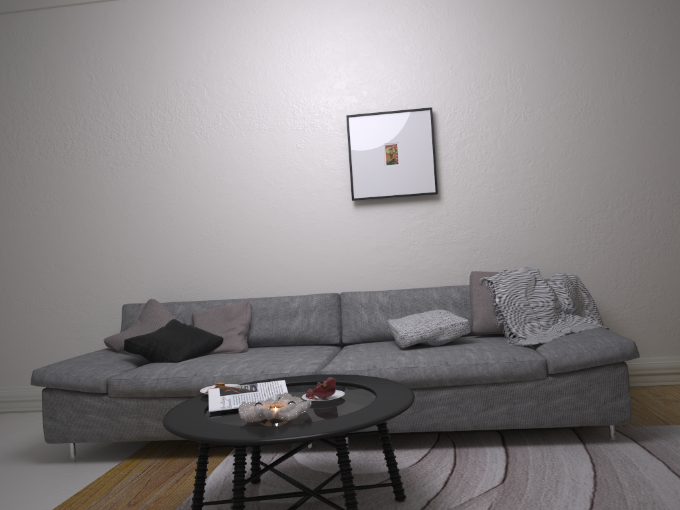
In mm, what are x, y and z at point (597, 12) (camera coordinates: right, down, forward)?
(1527, -1581, 3833)

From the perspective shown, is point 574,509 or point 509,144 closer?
point 574,509

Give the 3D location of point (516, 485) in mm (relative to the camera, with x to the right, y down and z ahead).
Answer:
(621, 928, 2380)

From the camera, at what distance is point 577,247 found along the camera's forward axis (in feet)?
12.7

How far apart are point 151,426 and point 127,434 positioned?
136mm

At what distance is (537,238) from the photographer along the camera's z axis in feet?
12.8

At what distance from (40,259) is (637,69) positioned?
434 centimetres

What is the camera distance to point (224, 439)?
6.01 feet

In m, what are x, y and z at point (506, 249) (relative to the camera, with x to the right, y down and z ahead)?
(0.95, -0.04, 3.92)

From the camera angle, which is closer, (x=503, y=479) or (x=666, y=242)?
(x=503, y=479)

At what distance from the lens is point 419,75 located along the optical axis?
397 cm

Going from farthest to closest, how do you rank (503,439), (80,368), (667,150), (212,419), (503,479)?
1. (667,150)
2. (80,368)
3. (503,439)
4. (503,479)
5. (212,419)

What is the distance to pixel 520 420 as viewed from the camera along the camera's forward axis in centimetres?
279

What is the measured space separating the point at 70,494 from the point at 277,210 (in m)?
2.12

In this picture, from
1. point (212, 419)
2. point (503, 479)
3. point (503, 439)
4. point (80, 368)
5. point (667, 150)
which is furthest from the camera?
point (667, 150)

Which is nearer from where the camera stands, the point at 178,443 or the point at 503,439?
the point at 503,439

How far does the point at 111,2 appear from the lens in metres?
4.20

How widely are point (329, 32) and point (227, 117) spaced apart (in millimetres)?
912

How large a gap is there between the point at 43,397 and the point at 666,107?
406 cm

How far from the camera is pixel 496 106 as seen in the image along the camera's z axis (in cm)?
391

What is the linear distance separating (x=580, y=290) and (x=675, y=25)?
1.84 meters

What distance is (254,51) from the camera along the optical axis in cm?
409

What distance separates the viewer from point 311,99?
4.05 m
